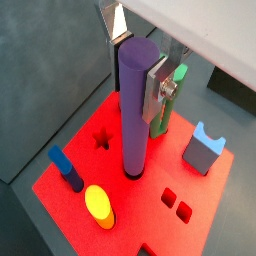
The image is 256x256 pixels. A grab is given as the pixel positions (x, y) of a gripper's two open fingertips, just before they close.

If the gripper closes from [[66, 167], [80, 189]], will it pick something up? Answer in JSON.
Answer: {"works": false, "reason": "finger_hits_object"}

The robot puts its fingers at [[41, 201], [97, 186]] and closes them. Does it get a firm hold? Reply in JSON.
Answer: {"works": false, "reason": "slips"}

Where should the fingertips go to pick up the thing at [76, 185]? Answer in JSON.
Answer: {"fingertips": [[57, 186], [77, 159]]}

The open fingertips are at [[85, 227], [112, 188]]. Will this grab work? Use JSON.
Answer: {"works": true}

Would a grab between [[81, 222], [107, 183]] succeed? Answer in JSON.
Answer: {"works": true}

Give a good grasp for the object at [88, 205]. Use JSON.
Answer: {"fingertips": [[88, 227], [114, 193]]}

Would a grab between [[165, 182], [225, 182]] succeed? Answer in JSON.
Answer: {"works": false, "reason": "slips"}

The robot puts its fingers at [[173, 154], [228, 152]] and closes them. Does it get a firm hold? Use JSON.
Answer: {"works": true}

